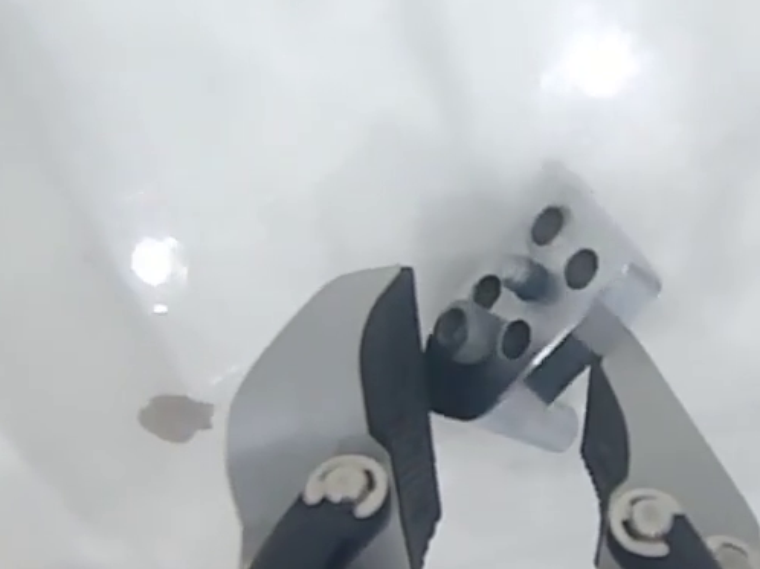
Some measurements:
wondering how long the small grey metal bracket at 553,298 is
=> 4.4 centimeters.
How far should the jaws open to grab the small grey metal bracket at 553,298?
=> 2.9 centimeters.
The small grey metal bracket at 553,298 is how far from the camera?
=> 13.0 centimeters.
